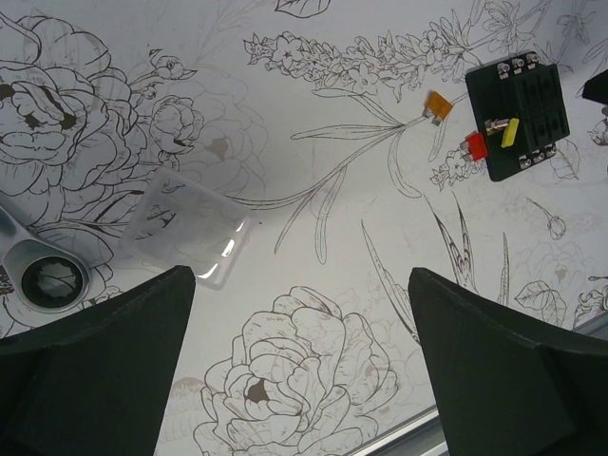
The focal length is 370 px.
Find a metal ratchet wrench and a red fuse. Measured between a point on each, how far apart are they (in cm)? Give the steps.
Metal ratchet wrench: at (28, 256), depth ~ 18.1 cm
Red fuse: at (473, 144), depth ~ 27.8 cm
Gap across the image ~ 27.3 cm
Depth gap = 27.8 - 18.1 = 9.7 cm
Straight-line distance = sqrt(gap across the image**2 + depth gap**2) = sqrt(27.3**2 + 9.7**2) = 29.0 cm
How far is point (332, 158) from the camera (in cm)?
24.3
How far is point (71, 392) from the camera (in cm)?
7.3
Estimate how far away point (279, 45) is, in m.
0.23
